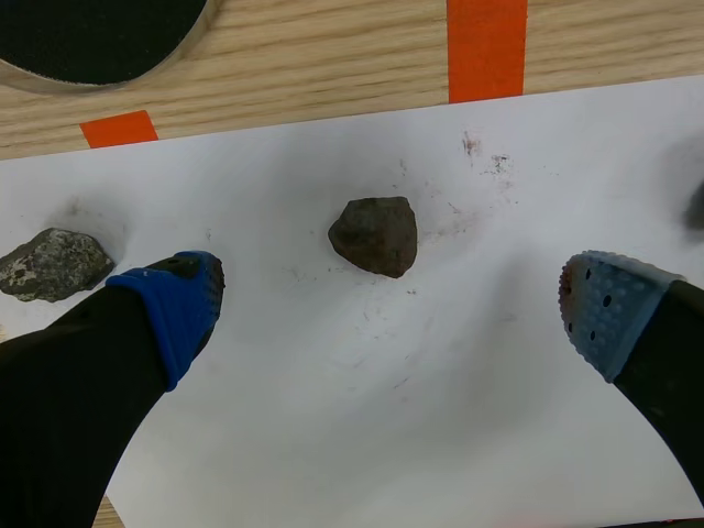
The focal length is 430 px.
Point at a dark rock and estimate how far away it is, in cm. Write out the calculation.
Location: (62, 263)
Opposite edges: (41, 232), (64, 298)
Span in the image = √((64 - 41)² + (298 - 232)²) = 70 px
Physical span ≈ 2.0 cm
Distance from the camera = focal length × physical span / span in the image = 430 × 2.0 / 70 = 12.3 cm
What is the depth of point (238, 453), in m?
0.18
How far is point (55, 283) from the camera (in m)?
0.12
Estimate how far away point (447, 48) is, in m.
0.11
